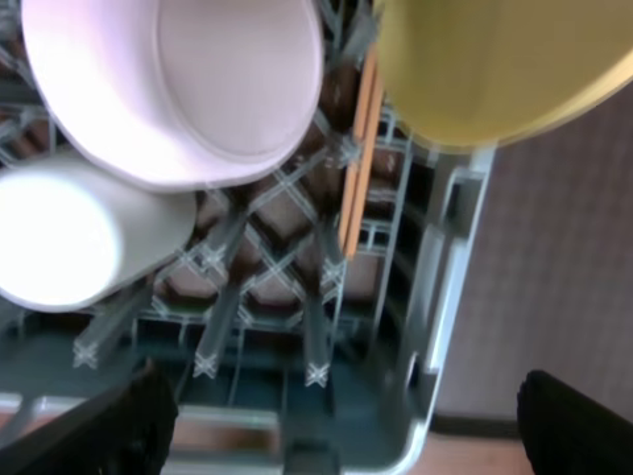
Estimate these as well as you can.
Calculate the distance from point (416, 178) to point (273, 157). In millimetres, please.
111 millimeters
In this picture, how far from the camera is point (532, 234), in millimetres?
286 millimeters
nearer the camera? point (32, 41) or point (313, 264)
point (32, 41)
